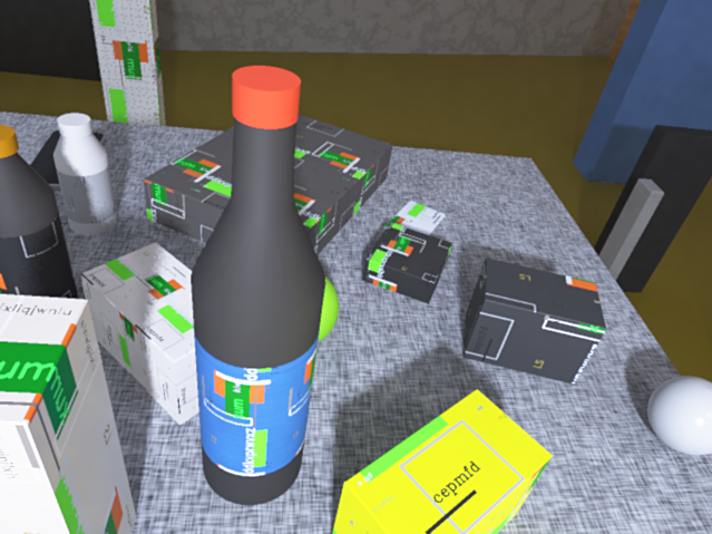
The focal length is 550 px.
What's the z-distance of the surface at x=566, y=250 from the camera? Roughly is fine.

72 cm

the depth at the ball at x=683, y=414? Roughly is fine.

46 cm

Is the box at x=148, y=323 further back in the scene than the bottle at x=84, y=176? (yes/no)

No

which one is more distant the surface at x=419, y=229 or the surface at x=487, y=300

The surface at x=419, y=229

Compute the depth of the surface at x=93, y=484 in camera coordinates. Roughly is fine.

29 cm

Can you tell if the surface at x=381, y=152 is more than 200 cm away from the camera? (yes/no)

No

